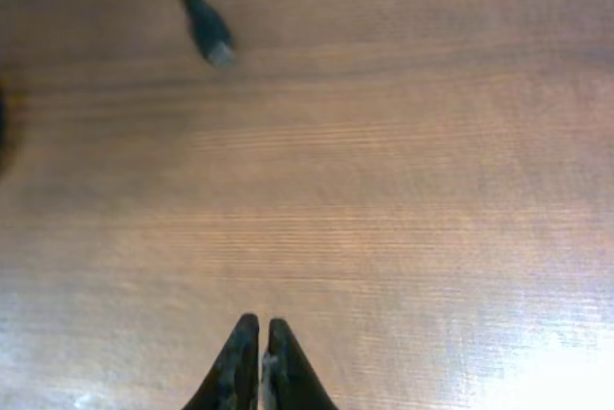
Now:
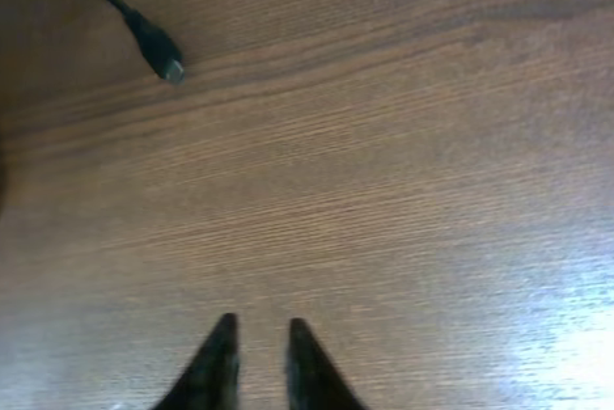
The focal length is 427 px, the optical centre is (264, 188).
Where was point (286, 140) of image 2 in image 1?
[322, 144]
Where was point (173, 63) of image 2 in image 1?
[220, 45]
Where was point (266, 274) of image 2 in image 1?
[275, 282]
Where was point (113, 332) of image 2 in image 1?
[98, 315]
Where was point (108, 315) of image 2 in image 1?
[97, 296]
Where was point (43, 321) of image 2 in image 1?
[27, 291]
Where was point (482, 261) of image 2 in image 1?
[512, 308]
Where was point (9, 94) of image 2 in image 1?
[45, 51]
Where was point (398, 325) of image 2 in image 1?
[409, 362]
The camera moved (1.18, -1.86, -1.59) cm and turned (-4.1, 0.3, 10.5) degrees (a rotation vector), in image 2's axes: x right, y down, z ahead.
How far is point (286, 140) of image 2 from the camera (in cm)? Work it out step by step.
Same point in image 1: (322, 144)
Lens distortion: small
Without the rotation = (322, 144) rotated by (4.1, -0.3, -10.5) degrees = (308, 103)
Shift in y = 103 - 140 = -37 px
Pixels from centre = 103 - 188 = -85 px
Depth = (focal length * move down - pixels from centre * move ahead) / shift = (427 * (-1.86) - (-85) * (-1.59)) / (-37) = (-794.22 - 135.15) / (-37) = -929.37 / (-37) = 25.1 cm
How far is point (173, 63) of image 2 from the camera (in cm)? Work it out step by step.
Same point in image 1: (220, 45)
Lens distortion: small
Without the rotation = (220, 45) rotated by (4.1, -0.3, -10.5) degrees = (188, 21)
Shift in y = 21 - 63 = -42 px
Pixels from centre = 21 - 188 = -167 px
Depth = (focal length * move down - pixels from centre * move ahead) / shift = (427 * (-1.86) - (-167) * (-1.59)) / (-42) = (-794.22 - 265.53) / (-42) = -1059.75 / (-42) = 25.2 cm
